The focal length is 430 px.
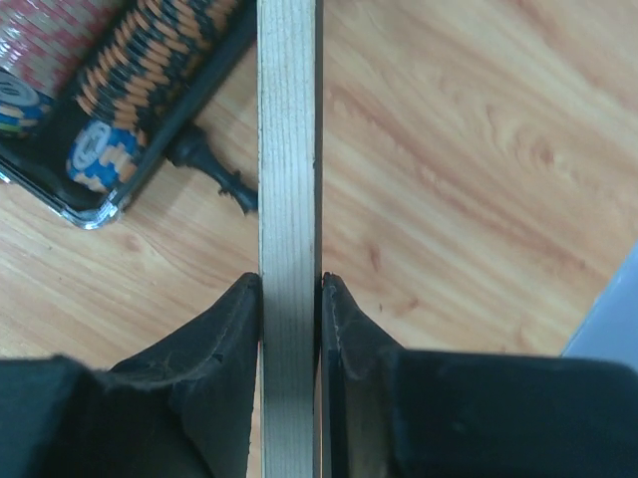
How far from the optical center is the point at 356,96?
0.25m

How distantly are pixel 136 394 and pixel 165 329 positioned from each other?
0.21m

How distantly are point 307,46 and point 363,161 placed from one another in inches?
5.52

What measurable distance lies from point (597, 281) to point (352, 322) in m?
0.25

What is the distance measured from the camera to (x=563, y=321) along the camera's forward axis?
281 mm

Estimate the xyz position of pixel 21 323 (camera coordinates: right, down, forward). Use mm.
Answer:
(-169, 48, 235)

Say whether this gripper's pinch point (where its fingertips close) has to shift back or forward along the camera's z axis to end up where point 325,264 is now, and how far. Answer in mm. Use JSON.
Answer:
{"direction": "forward", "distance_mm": 106}

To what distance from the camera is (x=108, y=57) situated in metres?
0.19

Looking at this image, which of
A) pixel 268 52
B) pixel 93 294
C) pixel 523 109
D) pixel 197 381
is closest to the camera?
pixel 197 381

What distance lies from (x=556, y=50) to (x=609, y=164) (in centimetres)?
7.9

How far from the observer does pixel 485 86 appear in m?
0.26

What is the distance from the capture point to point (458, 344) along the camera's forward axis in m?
0.27

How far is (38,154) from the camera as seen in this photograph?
0.20 metres

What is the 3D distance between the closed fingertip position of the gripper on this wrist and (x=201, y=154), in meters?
0.11

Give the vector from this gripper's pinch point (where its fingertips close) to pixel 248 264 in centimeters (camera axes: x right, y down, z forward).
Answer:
(-2.9, -0.2, 10.0)

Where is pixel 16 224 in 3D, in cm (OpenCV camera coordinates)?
(-16.8, -0.8, 22.9)

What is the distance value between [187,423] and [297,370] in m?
0.06

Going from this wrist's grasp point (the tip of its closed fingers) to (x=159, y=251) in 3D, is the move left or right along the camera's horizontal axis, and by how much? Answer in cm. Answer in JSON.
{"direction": "left", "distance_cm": 8.0}

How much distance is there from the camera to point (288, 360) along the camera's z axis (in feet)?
0.41

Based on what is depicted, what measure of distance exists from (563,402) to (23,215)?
0.27 metres

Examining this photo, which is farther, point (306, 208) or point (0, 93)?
point (0, 93)

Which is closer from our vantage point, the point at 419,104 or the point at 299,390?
the point at 299,390

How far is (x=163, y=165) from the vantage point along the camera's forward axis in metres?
0.24

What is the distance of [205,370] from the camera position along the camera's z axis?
0.08 metres

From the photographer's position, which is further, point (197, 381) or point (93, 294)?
point (93, 294)

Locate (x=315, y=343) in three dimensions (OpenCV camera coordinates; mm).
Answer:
(-1, 31, 127)

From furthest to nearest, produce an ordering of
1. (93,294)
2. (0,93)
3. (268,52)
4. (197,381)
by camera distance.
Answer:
(93,294), (0,93), (268,52), (197,381)
